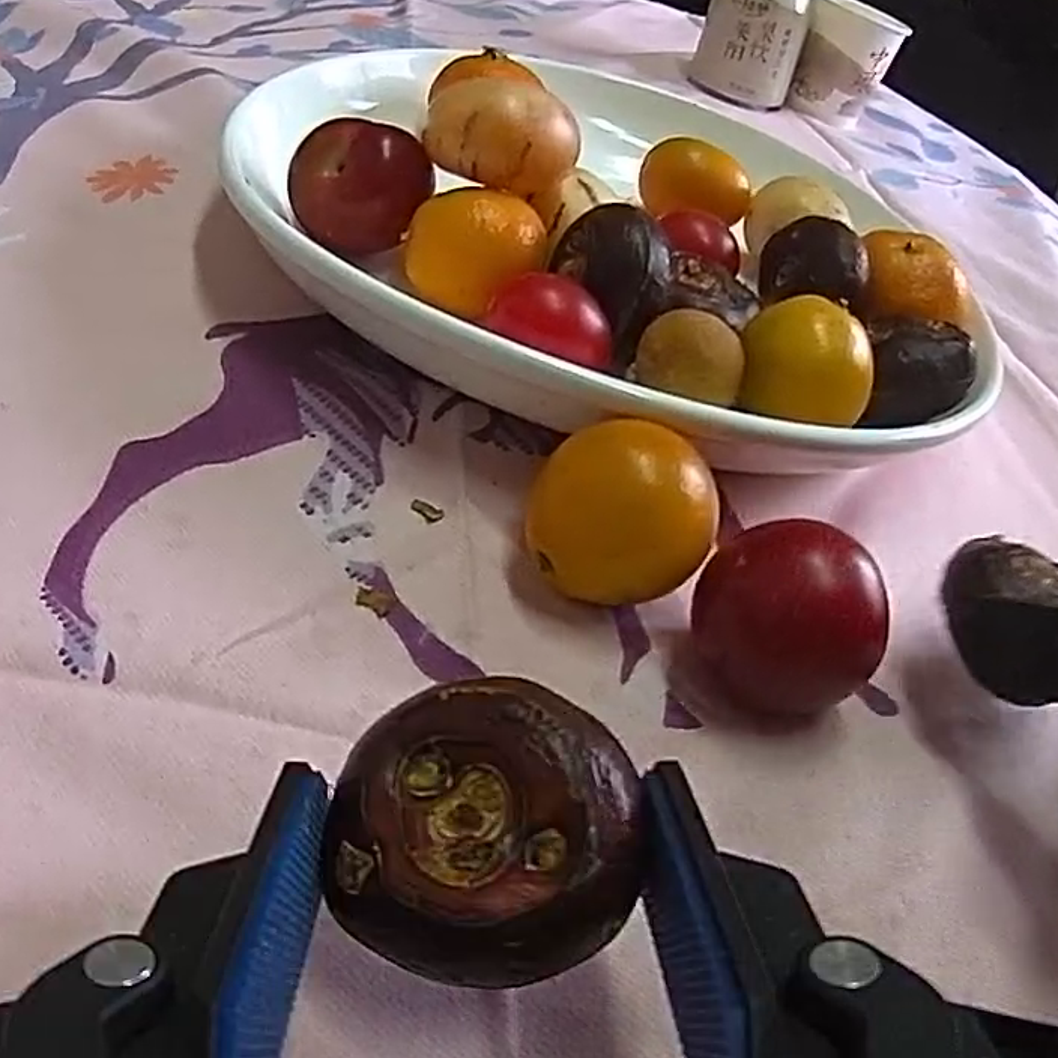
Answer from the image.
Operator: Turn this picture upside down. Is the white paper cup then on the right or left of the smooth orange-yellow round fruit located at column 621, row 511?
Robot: Left.
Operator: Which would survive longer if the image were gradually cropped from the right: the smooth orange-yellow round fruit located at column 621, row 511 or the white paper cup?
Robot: The smooth orange-yellow round fruit.
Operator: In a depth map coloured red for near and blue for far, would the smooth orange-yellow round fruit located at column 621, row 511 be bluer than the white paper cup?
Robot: No.
